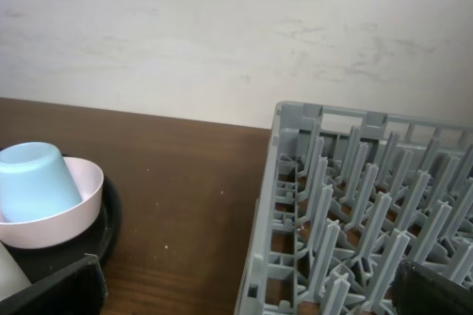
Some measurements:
Determine the left-right offset of the white bowl at column 46, row 232 from the fingertips. Tell me briefly. Answer: 18.8 centimeters left, roughly.
Sideways adjustment for the light blue cup? Tell me briefly. Answer: Roughly 19.8 centimeters left.
The light blue cup: how far in front of the fingers, along the direction the hand points? Tell me briefly. Answer: 17.3 centimeters.
